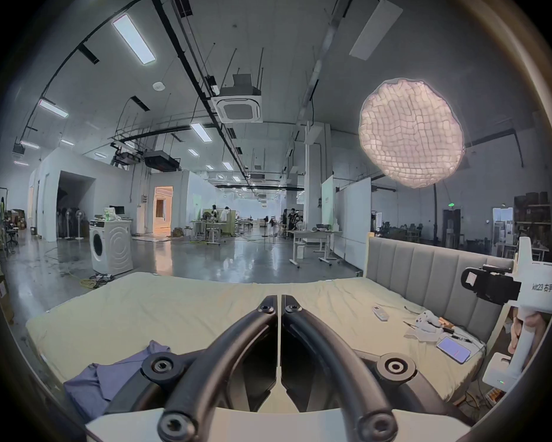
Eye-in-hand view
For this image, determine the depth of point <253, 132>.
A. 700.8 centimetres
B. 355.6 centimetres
A
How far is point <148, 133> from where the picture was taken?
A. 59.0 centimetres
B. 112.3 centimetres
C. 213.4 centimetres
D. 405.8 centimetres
D
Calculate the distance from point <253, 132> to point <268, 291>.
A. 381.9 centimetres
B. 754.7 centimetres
B
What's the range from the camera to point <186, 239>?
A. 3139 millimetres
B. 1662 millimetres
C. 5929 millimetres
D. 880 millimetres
C
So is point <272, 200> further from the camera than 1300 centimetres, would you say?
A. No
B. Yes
A
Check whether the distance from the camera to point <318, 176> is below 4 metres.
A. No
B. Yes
A
